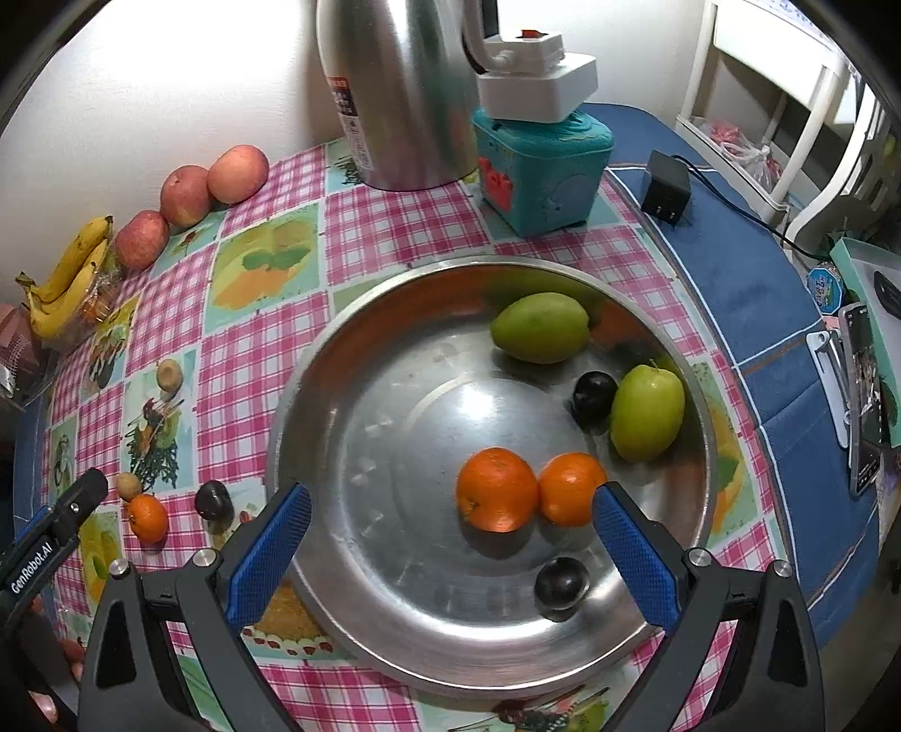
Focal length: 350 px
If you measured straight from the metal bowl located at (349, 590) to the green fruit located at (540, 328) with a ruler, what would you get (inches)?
6.8 inches

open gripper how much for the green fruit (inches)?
2.2 inches

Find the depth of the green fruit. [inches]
7.0 inches

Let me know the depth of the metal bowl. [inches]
6.1 inches

